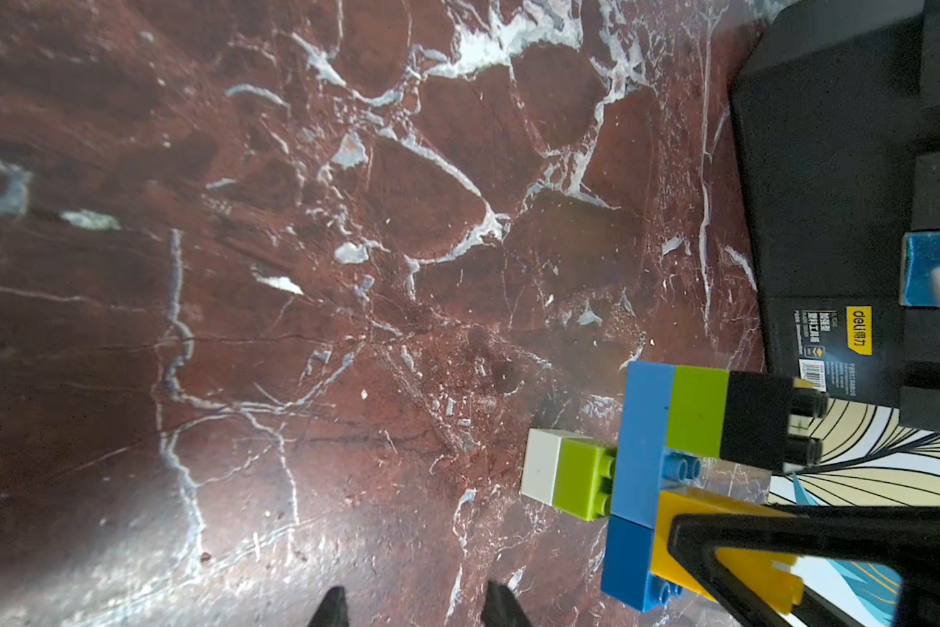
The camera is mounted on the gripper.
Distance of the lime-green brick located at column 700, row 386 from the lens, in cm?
about 17.3 cm
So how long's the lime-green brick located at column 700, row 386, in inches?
about 1.3 in
